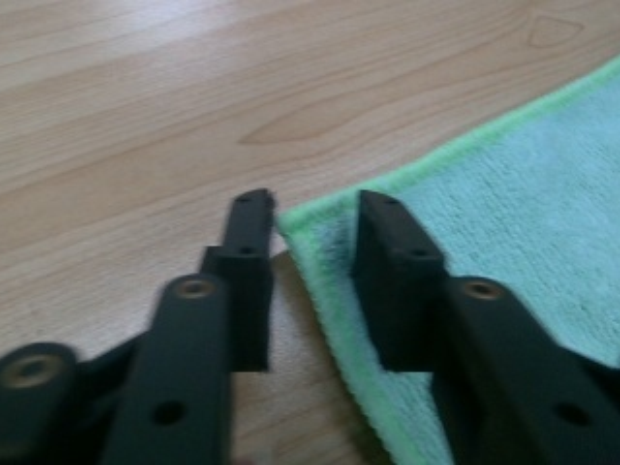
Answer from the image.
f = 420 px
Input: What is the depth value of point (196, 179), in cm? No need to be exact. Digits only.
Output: 12
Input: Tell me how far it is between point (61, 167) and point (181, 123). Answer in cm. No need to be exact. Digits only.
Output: 4
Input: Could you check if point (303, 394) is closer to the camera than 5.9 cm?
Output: nope
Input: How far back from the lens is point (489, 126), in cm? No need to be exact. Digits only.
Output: 15
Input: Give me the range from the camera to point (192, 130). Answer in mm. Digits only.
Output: 129
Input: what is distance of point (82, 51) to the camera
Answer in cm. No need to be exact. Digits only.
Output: 13
